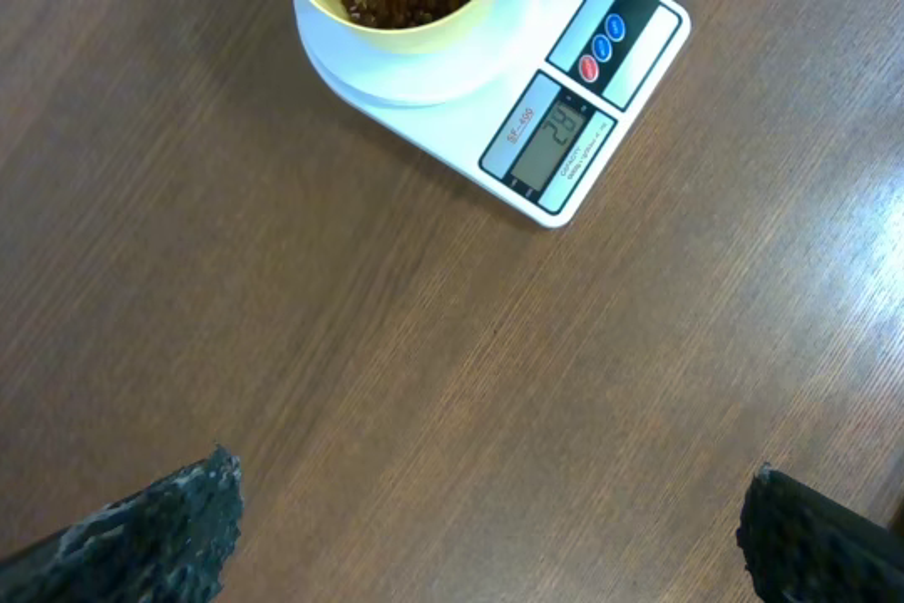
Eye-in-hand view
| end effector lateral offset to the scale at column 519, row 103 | 0.012 m right |
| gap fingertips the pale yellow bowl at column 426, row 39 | 0.252 m |
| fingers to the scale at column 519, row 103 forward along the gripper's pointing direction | 0.263 m |
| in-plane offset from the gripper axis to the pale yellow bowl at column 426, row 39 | 0.038 m left, 0.071 m up |
